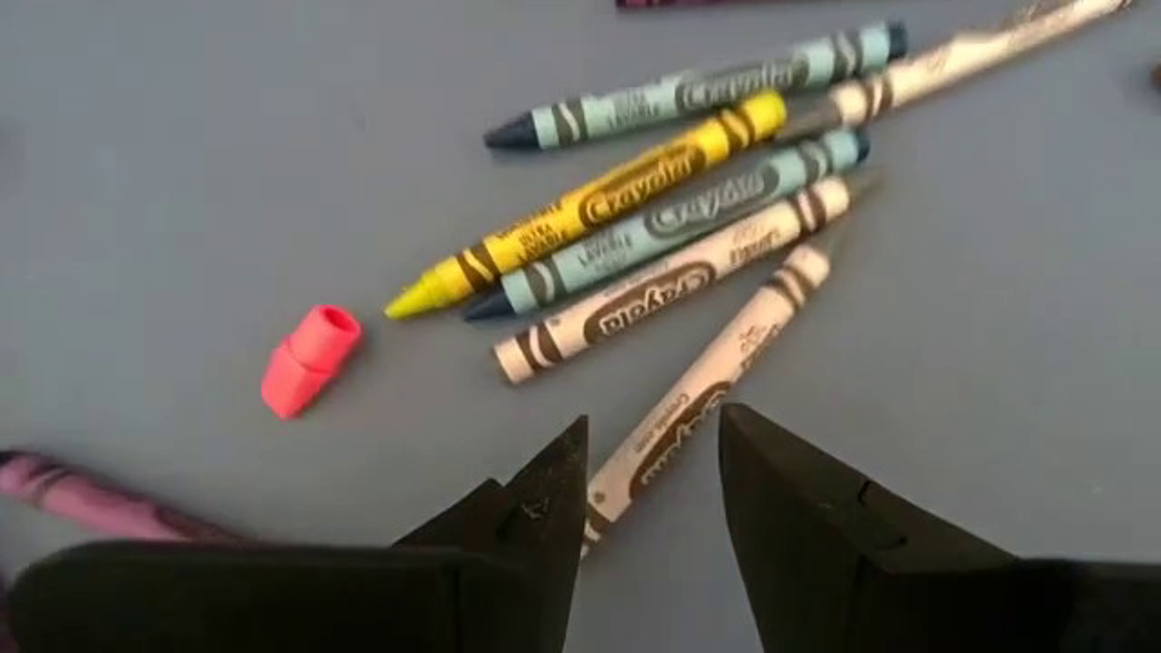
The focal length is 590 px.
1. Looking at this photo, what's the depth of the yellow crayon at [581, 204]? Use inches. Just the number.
4.7
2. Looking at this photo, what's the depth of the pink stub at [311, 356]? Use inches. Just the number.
4.4
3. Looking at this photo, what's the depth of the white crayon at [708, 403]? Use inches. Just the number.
4.4
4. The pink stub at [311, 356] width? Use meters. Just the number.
0.013
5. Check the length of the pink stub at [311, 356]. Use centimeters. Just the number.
2.4
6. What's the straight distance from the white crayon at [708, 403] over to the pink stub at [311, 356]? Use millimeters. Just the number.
77
